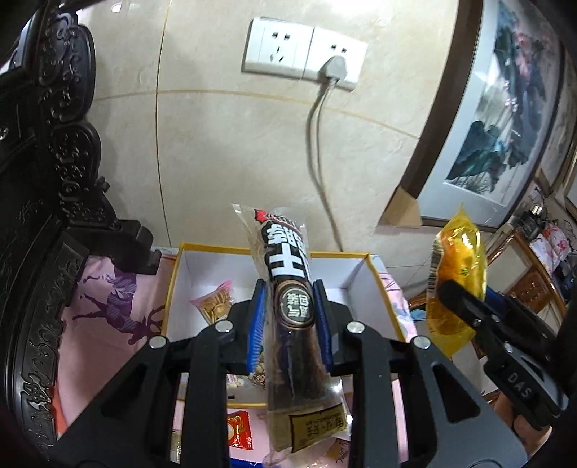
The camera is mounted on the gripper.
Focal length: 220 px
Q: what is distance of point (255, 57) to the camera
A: 9.3 inches
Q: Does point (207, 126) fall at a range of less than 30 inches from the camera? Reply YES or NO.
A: YES
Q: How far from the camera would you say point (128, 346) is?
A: 10.3 inches
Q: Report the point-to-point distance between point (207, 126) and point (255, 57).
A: 5.1 inches
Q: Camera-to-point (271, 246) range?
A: 4.9 inches
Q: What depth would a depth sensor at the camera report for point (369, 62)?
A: 10.1 inches
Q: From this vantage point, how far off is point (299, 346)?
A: 3.5 inches
